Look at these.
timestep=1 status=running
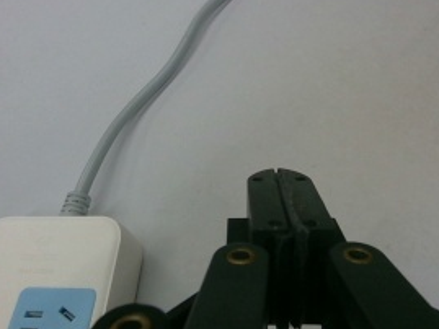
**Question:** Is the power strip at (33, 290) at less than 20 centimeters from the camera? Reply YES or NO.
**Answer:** YES

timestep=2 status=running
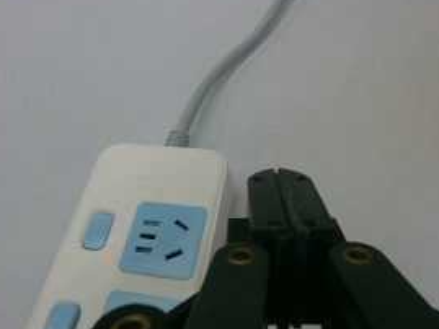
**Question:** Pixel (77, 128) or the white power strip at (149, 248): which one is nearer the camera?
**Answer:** white power strip at (149, 248)

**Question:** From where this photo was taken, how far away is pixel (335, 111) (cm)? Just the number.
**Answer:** 22.3

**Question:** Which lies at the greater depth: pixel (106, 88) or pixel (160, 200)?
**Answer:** pixel (106, 88)

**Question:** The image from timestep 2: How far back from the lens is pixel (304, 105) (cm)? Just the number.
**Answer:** 23.0

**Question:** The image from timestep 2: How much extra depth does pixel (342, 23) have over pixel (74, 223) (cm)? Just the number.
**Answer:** 9.0

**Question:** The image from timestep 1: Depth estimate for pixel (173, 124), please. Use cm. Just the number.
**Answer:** 23.1

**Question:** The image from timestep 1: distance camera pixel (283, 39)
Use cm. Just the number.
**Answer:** 25.6

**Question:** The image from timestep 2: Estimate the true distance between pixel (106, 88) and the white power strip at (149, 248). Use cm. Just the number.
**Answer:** 14.9

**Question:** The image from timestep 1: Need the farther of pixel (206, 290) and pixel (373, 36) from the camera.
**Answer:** pixel (373, 36)

